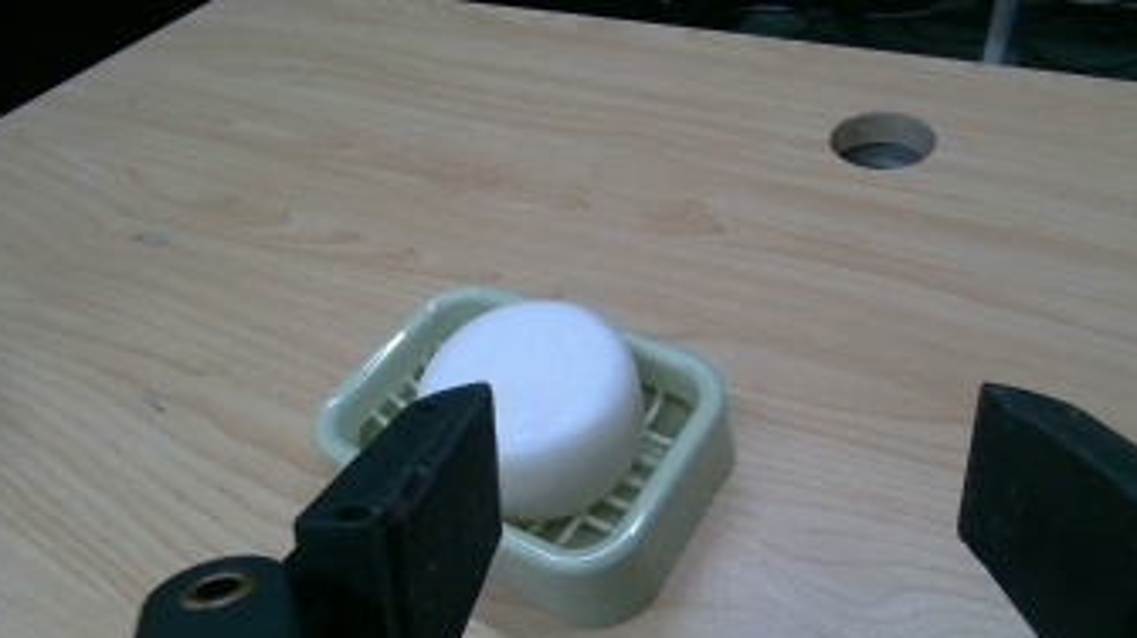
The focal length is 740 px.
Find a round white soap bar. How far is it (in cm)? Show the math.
Location: (537, 347)
Opposite edges: (486, 318), (606, 491)
Apparent size = sqrt((606 - 486)^2 + (491 - 318)^2) = 211 px
Physical size ≈ 6.5 cm
Distance = focal length * physical size / apparent size = 740 * 6.5 / 211 = 22.8 cm
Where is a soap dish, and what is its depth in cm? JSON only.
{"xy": [585, 565], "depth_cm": 19.4}
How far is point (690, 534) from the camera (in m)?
0.230
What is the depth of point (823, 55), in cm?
41.6
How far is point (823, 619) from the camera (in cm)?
21.1
